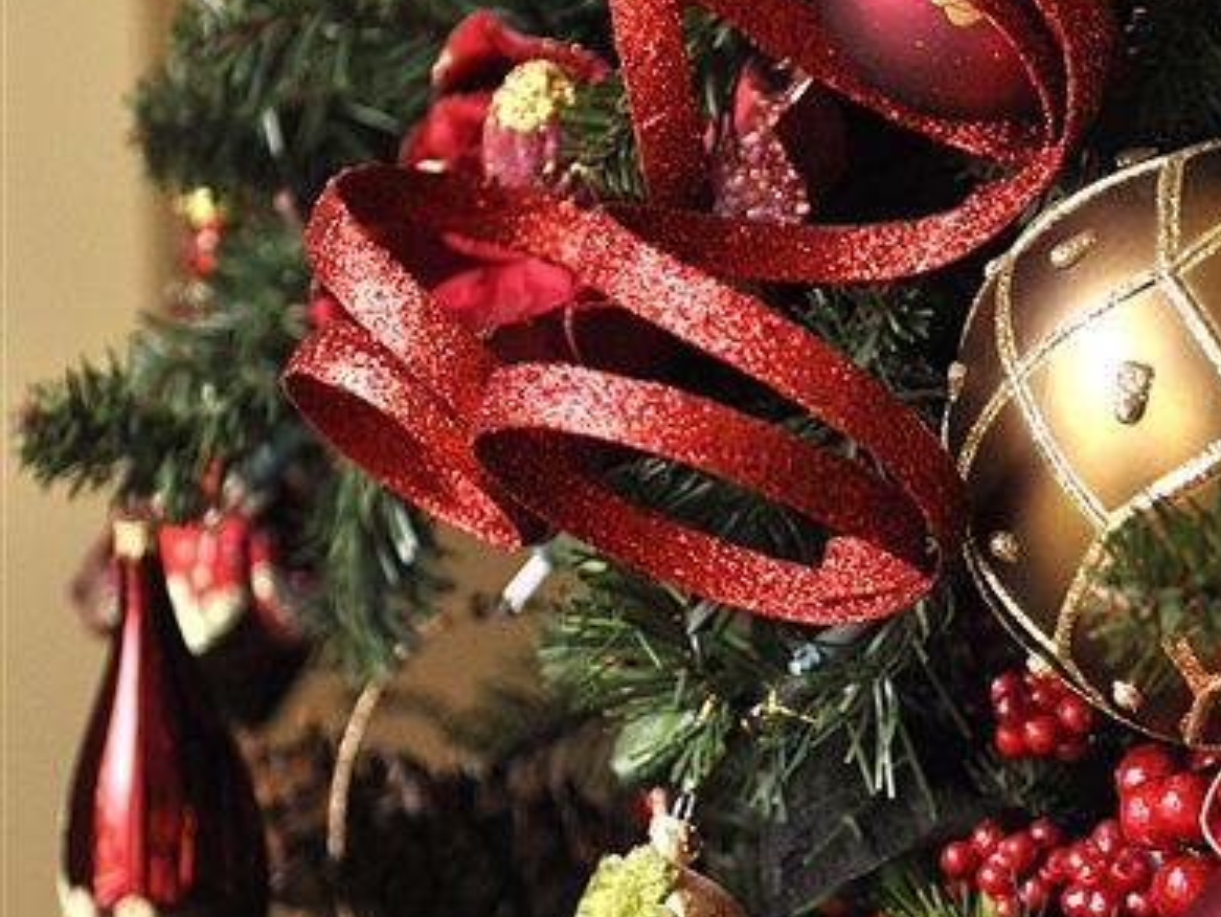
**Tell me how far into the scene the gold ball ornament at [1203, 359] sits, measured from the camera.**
660 mm

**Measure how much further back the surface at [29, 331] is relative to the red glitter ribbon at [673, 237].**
352 mm

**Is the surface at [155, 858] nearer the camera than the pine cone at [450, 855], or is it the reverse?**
The surface at [155, 858]

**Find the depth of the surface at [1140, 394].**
661 mm

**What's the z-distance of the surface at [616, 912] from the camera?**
728 mm

